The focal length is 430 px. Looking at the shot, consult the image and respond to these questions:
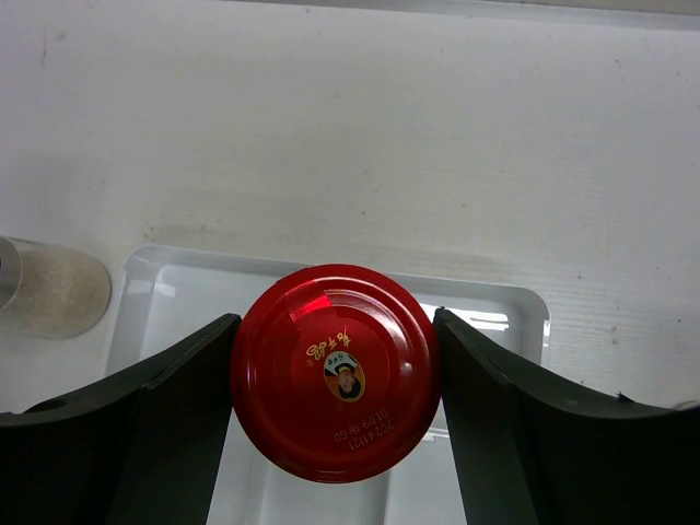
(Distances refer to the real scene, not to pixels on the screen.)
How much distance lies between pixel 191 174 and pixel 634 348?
342mm

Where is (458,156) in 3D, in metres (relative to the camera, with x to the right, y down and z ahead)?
(0.080, -0.082, 0.321)

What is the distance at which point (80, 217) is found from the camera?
331mm

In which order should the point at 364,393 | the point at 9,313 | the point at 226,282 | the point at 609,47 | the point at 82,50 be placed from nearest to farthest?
the point at 364,393, the point at 9,313, the point at 226,282, the point at 609,47, the point at 82,50

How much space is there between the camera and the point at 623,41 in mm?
333

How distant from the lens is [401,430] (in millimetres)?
124

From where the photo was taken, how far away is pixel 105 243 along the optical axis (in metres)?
0.33

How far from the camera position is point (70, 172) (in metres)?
0.34

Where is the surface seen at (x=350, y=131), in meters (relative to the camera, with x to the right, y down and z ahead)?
(-0.001, -0.103, 0.331)

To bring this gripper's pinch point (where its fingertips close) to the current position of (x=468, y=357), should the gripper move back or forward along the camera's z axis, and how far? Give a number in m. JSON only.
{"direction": "back", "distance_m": 0.050}

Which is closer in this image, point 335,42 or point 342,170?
point 342,170

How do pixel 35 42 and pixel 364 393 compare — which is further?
pixel 35 42

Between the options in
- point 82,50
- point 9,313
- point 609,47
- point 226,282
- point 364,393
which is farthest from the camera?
point 82,50

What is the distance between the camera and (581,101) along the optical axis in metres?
0.33

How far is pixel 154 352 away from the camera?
303 mm

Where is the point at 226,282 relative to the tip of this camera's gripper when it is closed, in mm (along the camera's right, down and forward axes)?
(-85, -7, 161)

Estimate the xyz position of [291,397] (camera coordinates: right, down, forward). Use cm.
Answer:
(-1.8, 3.9, 12.7)

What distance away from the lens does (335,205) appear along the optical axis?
1.049 ft

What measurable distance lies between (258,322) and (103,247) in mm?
254

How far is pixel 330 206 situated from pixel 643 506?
0.978 ft

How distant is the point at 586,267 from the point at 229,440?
284 millimetres

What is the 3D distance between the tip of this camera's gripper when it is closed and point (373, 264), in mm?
162

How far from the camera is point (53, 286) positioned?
0.26 metres

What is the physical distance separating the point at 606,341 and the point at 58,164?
43.2cm

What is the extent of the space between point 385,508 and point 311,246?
7.12 inches

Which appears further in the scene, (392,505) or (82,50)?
(82,50)

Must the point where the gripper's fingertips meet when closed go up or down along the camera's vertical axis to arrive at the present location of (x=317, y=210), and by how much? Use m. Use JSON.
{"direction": "up", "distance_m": 0.060}
